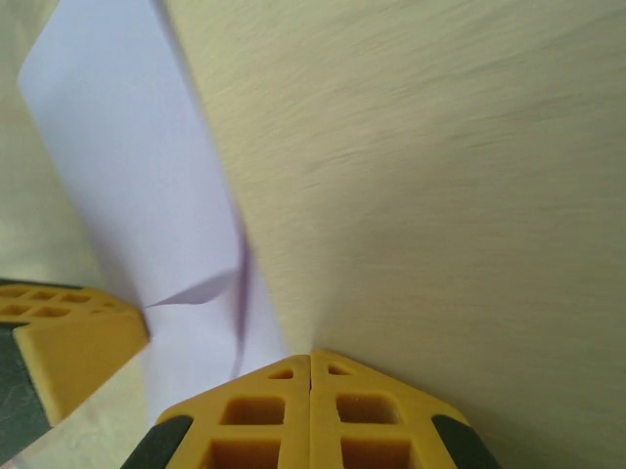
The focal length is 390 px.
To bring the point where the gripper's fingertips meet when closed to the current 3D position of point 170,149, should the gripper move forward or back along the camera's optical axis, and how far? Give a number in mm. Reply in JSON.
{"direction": "forward", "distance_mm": 20}

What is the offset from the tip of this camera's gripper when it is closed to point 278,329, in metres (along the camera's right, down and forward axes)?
(-0.009, -0.008, 0.008)

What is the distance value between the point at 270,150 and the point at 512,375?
0.065m

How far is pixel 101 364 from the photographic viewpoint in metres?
0.136

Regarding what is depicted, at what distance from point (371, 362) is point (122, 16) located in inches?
4.67

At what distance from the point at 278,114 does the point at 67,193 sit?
0.139m

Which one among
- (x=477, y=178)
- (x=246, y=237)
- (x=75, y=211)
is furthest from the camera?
(x=75, y=211)

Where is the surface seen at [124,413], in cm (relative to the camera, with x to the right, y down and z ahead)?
(-9.8, 9.5, 20.0)

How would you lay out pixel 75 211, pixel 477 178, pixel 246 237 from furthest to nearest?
pixel 75 211
pixel 246 237
pixel 477 178

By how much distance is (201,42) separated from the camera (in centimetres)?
9.4

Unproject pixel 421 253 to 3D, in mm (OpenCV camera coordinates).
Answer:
(20, 4, 70)

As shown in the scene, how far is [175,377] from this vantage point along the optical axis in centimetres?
14.9

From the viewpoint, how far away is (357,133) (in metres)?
0.073

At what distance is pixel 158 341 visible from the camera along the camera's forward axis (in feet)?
0.496

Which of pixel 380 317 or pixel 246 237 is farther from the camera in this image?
pixel 246 237

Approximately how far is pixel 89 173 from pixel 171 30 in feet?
0.267

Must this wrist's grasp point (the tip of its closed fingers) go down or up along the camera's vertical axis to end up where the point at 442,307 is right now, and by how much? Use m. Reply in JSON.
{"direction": "up", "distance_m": 0.020}

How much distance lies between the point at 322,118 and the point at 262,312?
55mm

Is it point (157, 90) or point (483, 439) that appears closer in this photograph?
point (483, 439)

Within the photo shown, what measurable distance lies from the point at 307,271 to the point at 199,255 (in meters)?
0.044

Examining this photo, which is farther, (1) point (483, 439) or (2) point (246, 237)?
(2) point (246, 237)

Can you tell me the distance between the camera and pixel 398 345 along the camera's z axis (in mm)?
79

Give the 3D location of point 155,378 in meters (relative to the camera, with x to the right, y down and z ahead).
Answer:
(-0.066, 0.062, 0.163)

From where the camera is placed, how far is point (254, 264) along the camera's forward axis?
10.2 centimetres

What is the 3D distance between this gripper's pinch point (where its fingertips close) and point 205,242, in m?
0.048

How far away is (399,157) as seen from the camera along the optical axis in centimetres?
6.9

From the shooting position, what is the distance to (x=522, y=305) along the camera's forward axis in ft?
0.201
